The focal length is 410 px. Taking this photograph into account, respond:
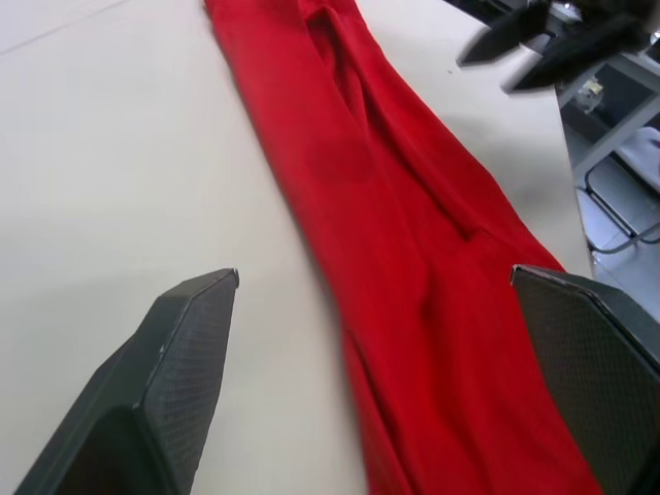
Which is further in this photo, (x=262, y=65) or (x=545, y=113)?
(x=545, y=113)

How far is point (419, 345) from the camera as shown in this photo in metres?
0.19

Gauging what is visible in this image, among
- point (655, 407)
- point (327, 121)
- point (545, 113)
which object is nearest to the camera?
point (655, 407)

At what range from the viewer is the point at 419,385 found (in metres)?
0.17

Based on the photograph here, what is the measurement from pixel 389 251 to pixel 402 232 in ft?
0.04

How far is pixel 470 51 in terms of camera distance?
12.57 inches

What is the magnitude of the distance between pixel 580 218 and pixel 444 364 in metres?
0.25

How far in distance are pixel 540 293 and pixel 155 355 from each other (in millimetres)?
77

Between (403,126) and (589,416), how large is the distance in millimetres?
270

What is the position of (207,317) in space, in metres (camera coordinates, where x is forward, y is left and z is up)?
(0.080, 0.024, -0.014)

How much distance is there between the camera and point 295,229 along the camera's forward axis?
0.735 ft

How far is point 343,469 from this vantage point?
15.2cm

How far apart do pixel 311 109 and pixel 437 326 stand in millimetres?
161

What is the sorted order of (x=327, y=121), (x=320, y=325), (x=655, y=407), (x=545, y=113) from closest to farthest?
1. (x=655, y=407)
2. (x=320, y=325)
3. (x=327, y=121)
4. (x=545, y=113)

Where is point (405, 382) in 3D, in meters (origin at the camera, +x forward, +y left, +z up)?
(0.169, -0.032, -0.056)

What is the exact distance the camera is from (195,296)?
0.245 ft

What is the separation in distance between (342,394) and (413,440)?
0.108 ft

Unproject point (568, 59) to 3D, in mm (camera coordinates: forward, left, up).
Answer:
(251, -150, 118)

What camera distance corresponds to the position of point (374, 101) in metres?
0.31

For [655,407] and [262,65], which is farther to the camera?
[262,65]

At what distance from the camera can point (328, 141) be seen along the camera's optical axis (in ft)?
0.82

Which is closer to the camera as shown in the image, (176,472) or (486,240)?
(176,472)

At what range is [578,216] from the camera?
0.36 meters
